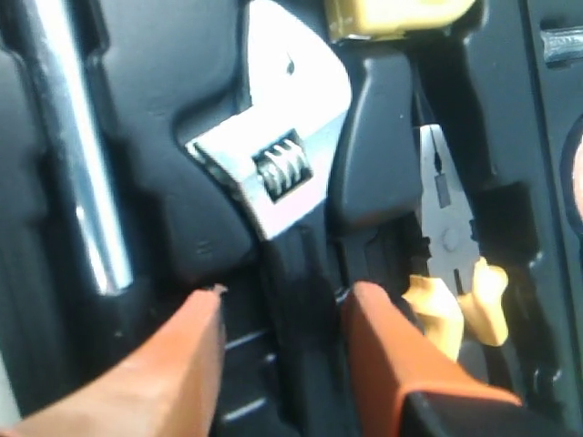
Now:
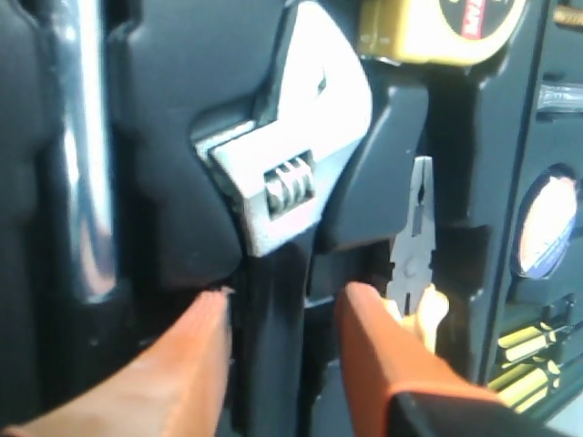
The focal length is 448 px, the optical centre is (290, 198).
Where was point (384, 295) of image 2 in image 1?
[427, 274]
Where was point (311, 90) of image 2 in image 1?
[281, 73]
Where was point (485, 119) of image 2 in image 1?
[480, 72]
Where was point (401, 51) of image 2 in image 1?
[365, 22]
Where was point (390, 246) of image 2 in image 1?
[418, 220]
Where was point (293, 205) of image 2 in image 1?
[293, 185]
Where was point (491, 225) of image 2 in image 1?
[526, 180]
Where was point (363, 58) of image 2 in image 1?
[334, 43]
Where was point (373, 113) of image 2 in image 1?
[352, 86]
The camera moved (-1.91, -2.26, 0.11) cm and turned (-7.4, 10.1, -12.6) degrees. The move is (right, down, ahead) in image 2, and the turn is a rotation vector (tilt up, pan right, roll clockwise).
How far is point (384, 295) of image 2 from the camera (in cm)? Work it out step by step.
Same point in image 1: (427, 274)
Lens distortion: small
With the camera's turn undone = (427, 274) rotated by (7.4, -10.1, 12.6) degrees = (331, 232)
Parallax in y = 232 − 295 = -63 px
Pixels from centre = 232 − 198 = 34 px
Depth = (focal length × move down − pixels from centre × move ahead) / parallax = (448 × (-2.26) − 34 × 0.11) / (-63) = (-1012.48 − 3.74) / (-63) = -1016.22 / (-63) = 16.1 cm
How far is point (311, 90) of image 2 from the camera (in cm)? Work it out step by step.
Same point in image 1: (281, 73)
Lens distortion: small
With the camera's turn undone = (281, 73) rotated by (7.4, -10.1, 12.6) degrees = (235, -2)
Parallax in y = -2 − 90 = -92 px
Pixels from centre = -2 − 198 = -200 px
Depth = (focal length × move down − pixels from centre × move ahead) / parallax = (448 × (-2.26) − (-200) × 0.11) / (-92) = (-1012.48 − (-22)) / (-92) = -990.48 / (-92) = 10.8 cm
